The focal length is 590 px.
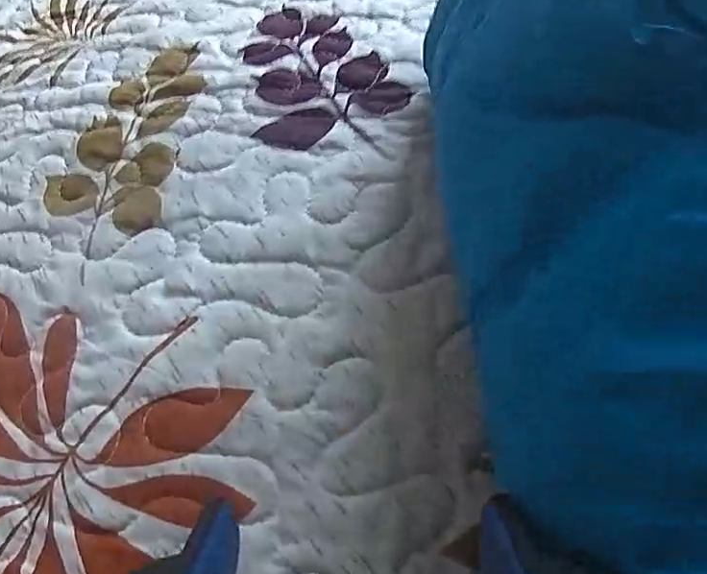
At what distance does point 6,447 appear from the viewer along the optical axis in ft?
0.55

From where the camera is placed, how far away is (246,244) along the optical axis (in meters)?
0.20

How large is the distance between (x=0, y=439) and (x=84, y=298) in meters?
0.06

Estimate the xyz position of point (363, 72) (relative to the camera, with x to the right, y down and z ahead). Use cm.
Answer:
(0.4, -8.9, 23.4)

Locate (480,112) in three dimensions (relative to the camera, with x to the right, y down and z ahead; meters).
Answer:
(0.034, -0.048, 0.153)

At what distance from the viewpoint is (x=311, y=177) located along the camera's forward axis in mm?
210

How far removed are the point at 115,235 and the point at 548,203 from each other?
0.486 ft

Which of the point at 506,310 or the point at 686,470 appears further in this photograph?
the point at 506,310

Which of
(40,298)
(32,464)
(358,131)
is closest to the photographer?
(32,464)

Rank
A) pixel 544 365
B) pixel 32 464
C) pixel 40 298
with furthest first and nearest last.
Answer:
pixel 40 298 → pixel 32 464 → pixel 544 365

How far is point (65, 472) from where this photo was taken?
16.3 cm

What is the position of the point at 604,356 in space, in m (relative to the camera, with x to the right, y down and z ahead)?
(0.052, 0.013, 0.114)

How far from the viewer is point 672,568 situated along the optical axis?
9.6 cm

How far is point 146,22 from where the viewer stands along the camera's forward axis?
0.26 m

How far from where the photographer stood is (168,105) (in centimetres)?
22.9

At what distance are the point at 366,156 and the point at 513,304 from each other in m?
0.10

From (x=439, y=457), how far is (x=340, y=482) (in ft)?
0.10

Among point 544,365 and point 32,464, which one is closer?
point 544,365

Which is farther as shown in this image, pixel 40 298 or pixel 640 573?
pixel 40 298

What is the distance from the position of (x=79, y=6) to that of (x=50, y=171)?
0.12 m

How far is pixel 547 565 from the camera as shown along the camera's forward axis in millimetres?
91

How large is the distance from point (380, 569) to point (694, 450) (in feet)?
0.30

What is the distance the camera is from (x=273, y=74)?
0.23 m
